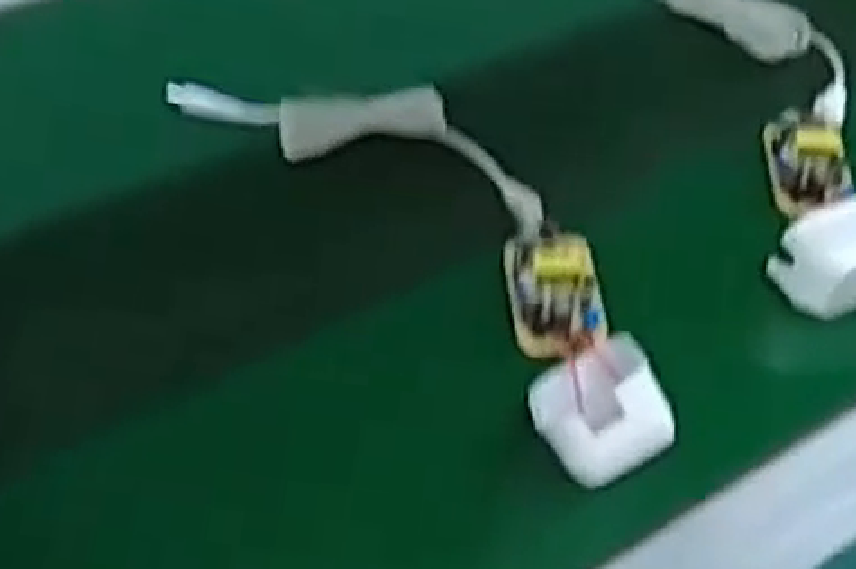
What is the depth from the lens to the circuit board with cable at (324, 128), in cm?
59.1
